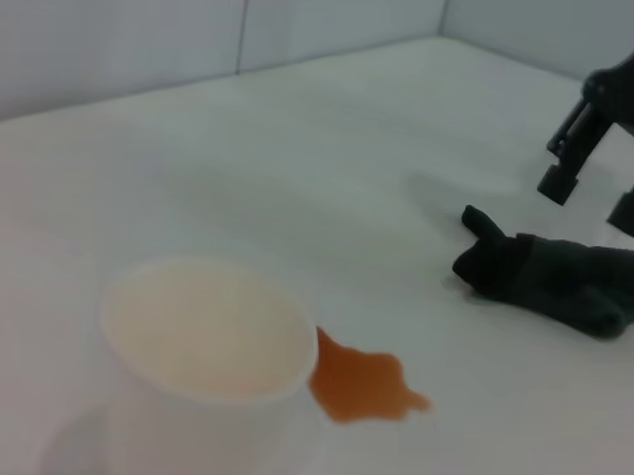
(1) How far is pixel (342, 226) from where the picture was taken?
Solution: 51.0cm
(2) Can you tell how far pixel (564, 53) is from the camera?
Solution: 93.4cm
(3) What's the distance from my viewpoint to pixel (213, 461)?
Solution: 25.4cm
(4) Pixel (210, 200) — depth?
Solution: 51.1cm
(5) Camera distance of pixel (19, 222)?
Solution: 44.7cm
(6) Estimate the distance that separates pixel (210, 200) and pixel (488, 20).
Solution: 58.5cm
